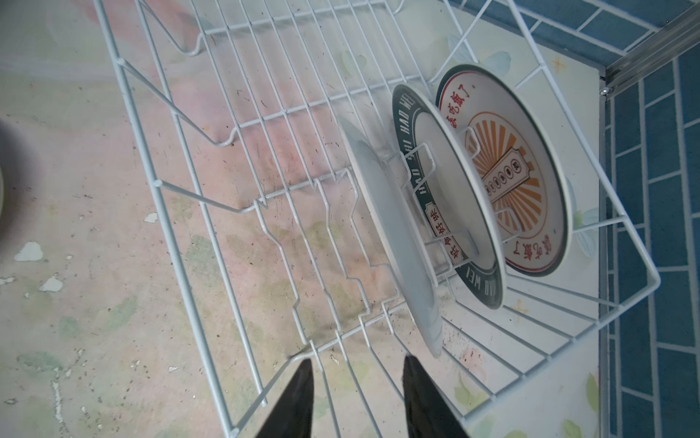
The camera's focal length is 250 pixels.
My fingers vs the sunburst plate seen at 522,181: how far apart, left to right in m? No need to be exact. right by 0.13
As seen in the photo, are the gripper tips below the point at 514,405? no
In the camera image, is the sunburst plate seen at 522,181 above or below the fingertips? above
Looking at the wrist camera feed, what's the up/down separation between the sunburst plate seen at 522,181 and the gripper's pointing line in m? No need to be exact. up by 0.03
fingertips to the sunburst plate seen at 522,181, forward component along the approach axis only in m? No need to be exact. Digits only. 0.13
